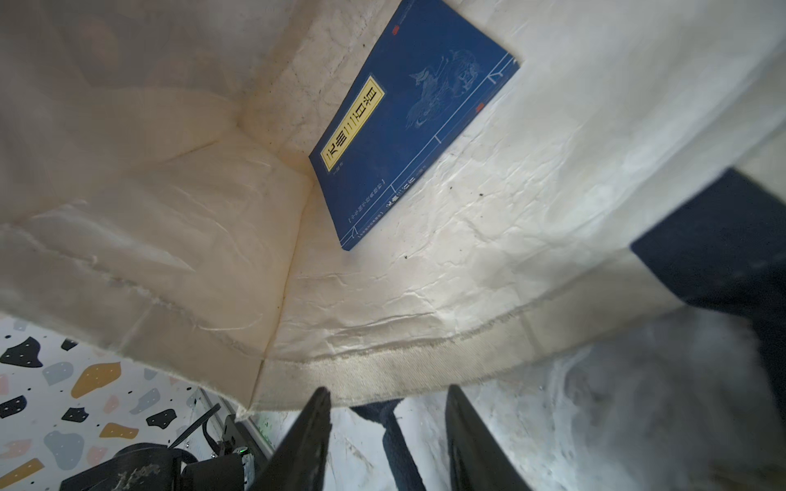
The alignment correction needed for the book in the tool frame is 1 cm to the right and 7 cm up.
